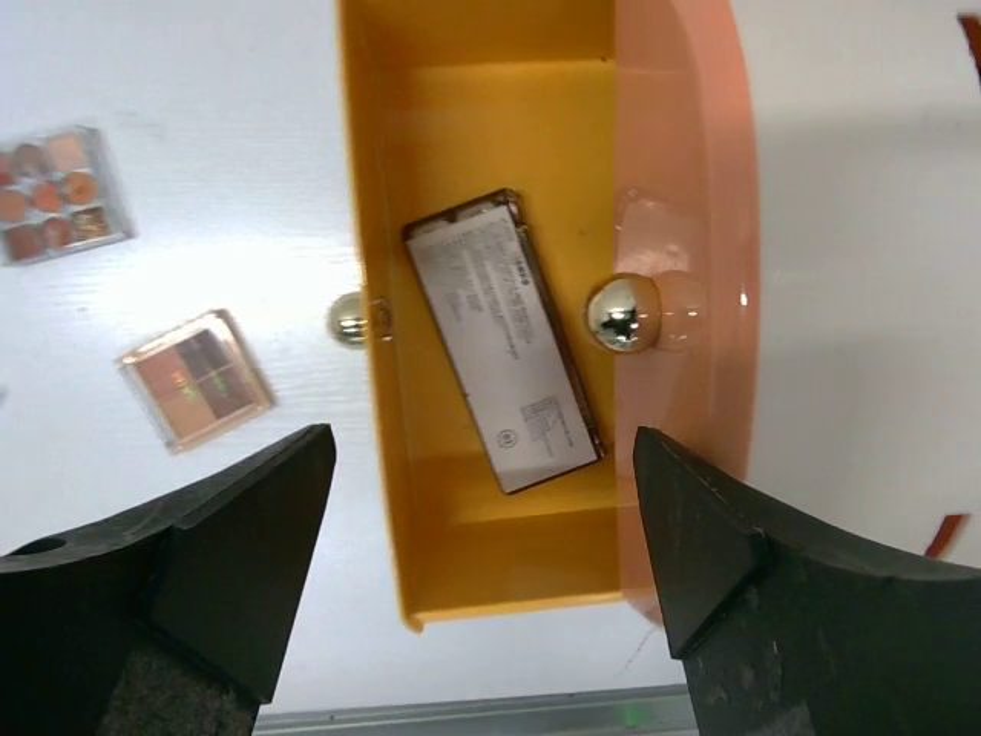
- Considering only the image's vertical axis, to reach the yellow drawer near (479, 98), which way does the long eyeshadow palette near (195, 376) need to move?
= up
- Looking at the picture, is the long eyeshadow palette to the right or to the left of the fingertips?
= left
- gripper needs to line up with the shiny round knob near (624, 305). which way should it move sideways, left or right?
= right
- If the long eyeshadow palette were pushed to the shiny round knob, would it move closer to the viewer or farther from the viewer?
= closer
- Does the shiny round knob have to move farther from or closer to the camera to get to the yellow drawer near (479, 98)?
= farther
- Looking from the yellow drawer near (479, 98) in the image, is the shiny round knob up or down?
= down
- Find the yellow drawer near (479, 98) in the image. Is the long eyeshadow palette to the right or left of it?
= left
